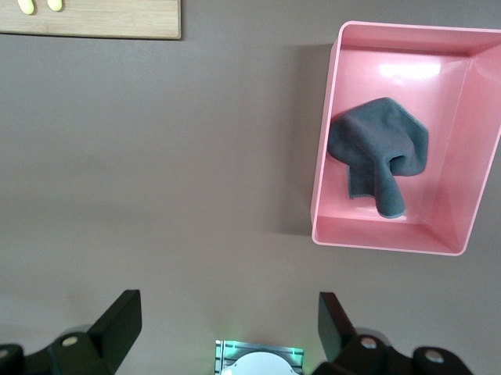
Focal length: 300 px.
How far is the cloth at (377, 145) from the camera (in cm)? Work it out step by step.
Actual span ≈ 17.5 cm
Edges: (354, 198), (397, 102)
Span in pixels = √((397 - 354)² + (198 - 102)²) = 105 px
Distance from the camera = focal length × actual span / span in pixels = 300 × 17.5 / 105 = 50.0 cm
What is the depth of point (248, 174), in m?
0.558
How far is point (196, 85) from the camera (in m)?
0.517
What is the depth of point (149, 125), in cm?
54.1
